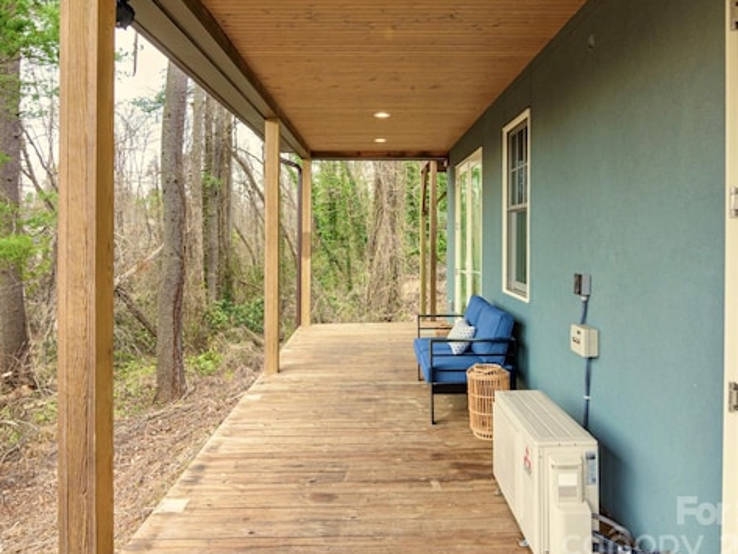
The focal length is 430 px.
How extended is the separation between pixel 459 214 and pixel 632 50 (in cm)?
479

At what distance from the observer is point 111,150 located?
4.75 ft

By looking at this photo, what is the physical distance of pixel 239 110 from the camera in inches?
165

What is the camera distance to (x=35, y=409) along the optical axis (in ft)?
16.3

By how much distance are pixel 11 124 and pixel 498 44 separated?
5797mm

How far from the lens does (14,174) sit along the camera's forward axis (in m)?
4.99

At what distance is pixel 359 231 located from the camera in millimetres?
11406

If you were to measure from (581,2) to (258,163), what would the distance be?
9.20 meters

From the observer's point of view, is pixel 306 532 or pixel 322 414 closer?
pixel 306 532

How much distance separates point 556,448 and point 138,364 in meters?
7.82

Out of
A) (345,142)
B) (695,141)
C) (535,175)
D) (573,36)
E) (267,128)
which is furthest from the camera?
(345,142)

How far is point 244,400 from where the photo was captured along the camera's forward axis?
3.85 m

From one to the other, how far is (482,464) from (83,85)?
2.90m

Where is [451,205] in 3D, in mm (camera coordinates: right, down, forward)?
(1358, -1221, 7231)

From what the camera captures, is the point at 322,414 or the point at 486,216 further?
the point at 486,216

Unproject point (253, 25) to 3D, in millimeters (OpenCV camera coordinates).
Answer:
(-742, -1606, 2597)

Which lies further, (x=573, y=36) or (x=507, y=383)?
(x=507, y=383)

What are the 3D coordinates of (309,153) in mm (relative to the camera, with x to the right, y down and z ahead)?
(-980, -2010, 6774)

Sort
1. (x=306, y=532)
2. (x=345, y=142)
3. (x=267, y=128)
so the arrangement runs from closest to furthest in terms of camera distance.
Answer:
(x=306, y=532) → (x=267, y=128) → (x=345, y=142)

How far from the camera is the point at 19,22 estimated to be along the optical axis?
12.9ft

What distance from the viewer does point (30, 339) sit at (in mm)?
5402

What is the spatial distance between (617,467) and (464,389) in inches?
57.6

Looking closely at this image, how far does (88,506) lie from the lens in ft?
4.56
